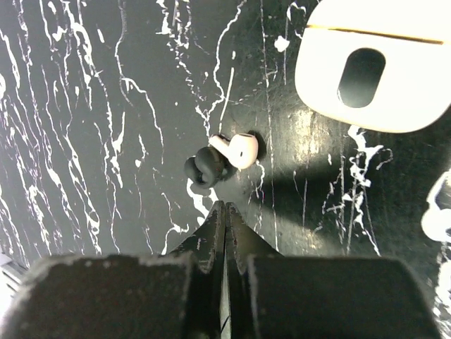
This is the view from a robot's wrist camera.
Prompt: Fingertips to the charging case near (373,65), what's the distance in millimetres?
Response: 95

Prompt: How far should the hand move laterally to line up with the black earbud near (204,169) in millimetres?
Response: 12 to the left

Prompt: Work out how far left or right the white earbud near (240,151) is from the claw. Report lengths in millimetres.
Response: 8 to the right

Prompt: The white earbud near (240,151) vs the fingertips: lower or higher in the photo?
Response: higher

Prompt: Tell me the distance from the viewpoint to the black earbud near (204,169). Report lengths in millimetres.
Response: 160

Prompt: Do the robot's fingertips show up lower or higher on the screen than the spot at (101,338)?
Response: higher

